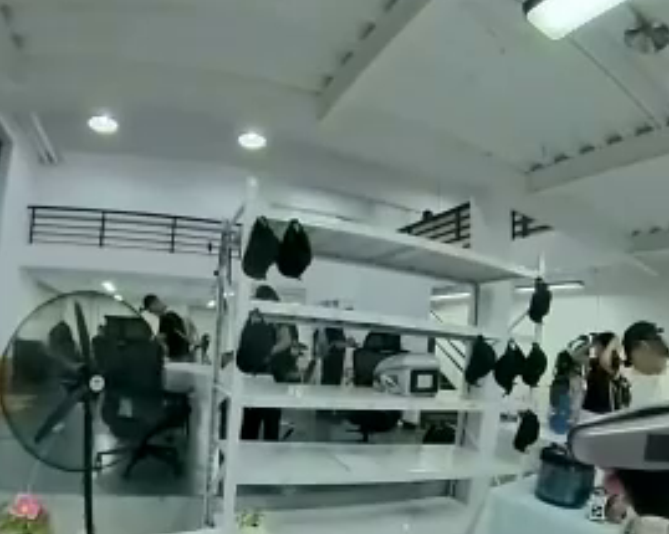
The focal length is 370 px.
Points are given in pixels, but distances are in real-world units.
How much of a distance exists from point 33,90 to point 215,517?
2731mm

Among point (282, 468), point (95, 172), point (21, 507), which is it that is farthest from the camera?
point (95, 172)

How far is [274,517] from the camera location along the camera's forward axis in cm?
191.3

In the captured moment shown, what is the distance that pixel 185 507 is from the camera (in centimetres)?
171.5

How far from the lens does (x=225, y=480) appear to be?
1380 millimetres

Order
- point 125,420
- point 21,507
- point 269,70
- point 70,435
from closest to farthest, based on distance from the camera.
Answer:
point 21,507, point 70,435, point 125,420, point 269,70

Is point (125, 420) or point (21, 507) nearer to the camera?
point (21, 507)

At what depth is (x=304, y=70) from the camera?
230.3cm

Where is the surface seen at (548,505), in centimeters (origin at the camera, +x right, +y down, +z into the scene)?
(103.5, 99.3, 144.1)

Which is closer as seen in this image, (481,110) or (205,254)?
(481,110)

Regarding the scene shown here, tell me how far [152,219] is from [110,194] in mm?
836

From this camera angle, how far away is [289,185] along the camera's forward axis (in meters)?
5.960

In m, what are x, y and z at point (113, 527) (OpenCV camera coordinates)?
(-1.175, 1.398, 1.470)

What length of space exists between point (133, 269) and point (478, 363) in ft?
18.310

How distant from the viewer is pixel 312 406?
1643 millimetres

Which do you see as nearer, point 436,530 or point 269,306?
point 269,306

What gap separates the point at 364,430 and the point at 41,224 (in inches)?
237.14

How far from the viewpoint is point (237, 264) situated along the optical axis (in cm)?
168.6

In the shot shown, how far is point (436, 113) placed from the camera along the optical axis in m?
2.721

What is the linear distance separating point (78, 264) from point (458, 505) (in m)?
6.329

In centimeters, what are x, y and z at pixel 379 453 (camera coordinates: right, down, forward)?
(31.1, 110.3, 211.9)

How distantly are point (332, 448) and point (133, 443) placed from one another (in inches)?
51.75

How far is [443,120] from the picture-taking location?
9.206ft
